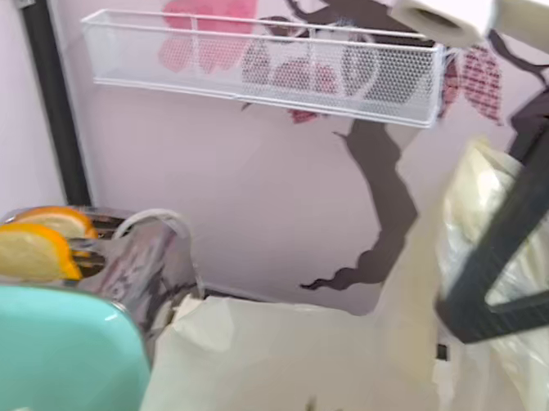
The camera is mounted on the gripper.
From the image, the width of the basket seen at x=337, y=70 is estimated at 3.7 inches.
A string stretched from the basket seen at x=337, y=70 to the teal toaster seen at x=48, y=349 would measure 16.0 inches.
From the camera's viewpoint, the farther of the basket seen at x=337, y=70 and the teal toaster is the basket.
